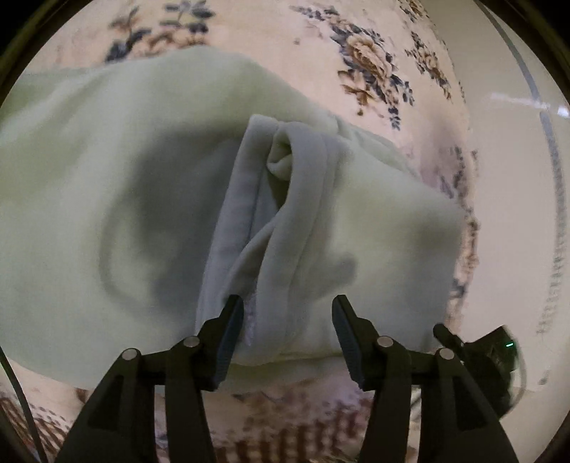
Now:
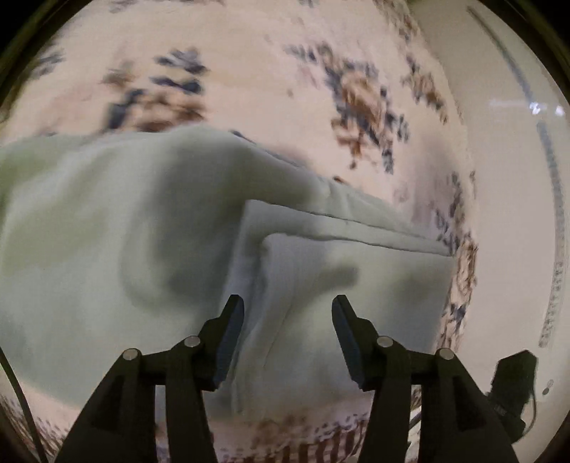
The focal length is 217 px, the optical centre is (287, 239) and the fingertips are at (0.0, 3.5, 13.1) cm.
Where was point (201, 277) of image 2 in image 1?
[191, 199]
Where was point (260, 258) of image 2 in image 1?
[263, 176]
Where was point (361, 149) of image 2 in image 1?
[368, 100]
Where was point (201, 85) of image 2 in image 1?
[207, 26]
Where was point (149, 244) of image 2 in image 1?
[136, 168]
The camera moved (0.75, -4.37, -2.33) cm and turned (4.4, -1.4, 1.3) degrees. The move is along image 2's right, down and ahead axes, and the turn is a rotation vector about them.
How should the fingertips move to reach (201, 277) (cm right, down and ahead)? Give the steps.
In image 1: (191, 199)
Lens distortion: too large to triangulate
Depth by eye: about 15.9 cm
Right of the camera: about -6.7 cm
Down from the camera: about 3.0 cm
Offset = (right, down, depth) - fingertips = (-6.7, 3.0, 15.9) - (0.0, 3.5, 13.1) = (-6.7, -0.5, 2.8) cm
Between the fingers? no
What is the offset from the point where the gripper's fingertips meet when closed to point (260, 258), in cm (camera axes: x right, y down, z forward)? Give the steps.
In image 1: (263, 176)
Lens distortion: small
Corrected for the turn = (263, 176) rotated by (-4.4, 1.4, -1.3) degrees = (268, 194)
Shift in y = 194 - 258 = -64 px
Pixels from centre = 194 - 239 = -45 px
Depth = (focal length * move down - pixels from centre * move ahead) / shift = (217 * (-4.37) - (-45) * (-2.33)) / (-64) = (-948.29 - 104.85) / (-64) = -1053.14 / (-64) = 16.5 cm
Right of the camera = (x - centre x) * depth / focal length = (260 - 287) * 16.5 / 217 = -2.1 cm
Down from the camera = (y - centre y) * depth / focal length = (258 - 239) * 16.5 / 217 = 1.4 cm
Offset = (right, down, depth) - fingertips = (-2.1, 1.4, 16.5) - (0.0, 3.5, 13.1) = (-2.1, -2.1, 3.4) cm
Between the fingers? no
